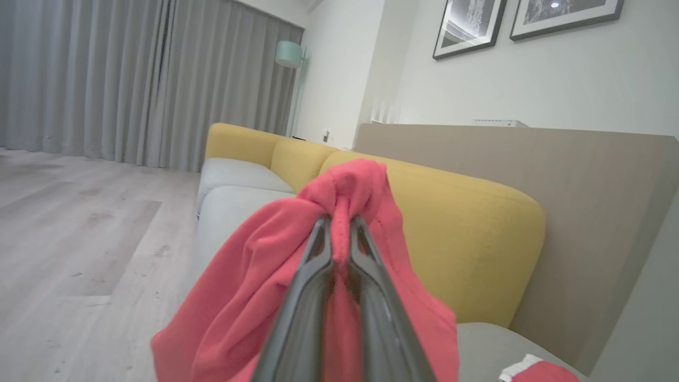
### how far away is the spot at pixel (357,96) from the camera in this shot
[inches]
73.9

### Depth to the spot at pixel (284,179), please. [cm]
210.5

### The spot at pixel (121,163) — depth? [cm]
273.3

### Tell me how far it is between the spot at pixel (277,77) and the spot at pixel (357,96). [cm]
188.0

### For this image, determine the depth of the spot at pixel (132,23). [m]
2.533

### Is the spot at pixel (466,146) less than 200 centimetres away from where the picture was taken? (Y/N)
Y

